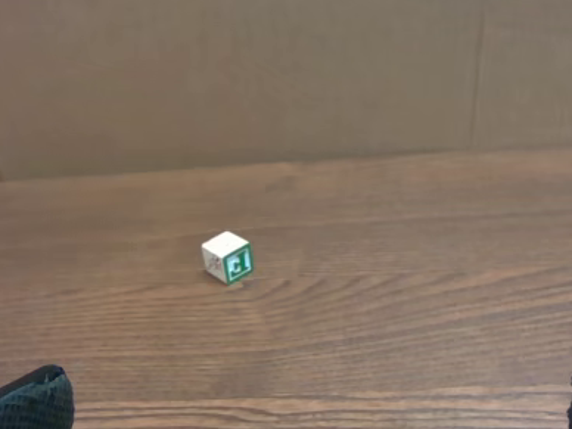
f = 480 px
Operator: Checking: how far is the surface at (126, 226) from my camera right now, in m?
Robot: The surface at (126, 226) sits about 0.515 m away.
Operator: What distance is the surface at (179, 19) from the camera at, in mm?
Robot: 566 mm or so.
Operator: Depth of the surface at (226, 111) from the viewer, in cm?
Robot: I'd estimate 61.2 cm.
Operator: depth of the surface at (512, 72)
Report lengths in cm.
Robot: About 54.9 cm.
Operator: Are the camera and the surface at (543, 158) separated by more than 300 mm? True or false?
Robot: true
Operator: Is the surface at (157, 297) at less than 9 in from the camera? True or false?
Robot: false
